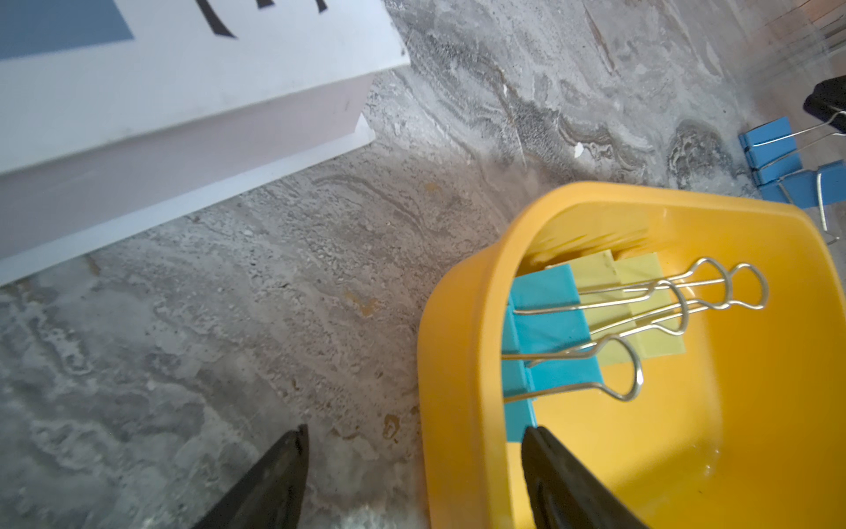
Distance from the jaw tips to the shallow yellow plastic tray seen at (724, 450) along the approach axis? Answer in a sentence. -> The forward distance from the fingertips along the gripper's pointing direction to the shallow yellow plastic tray seen at (724, 450) is 5.6 centimetres.
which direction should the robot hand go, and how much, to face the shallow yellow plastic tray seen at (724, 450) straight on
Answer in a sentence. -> Aligning the claw with the shallow yellow plastic tray seen at (724, 450) in the gripper's own frame takes 19.6 centimetres right and 9.5 centimetres down.
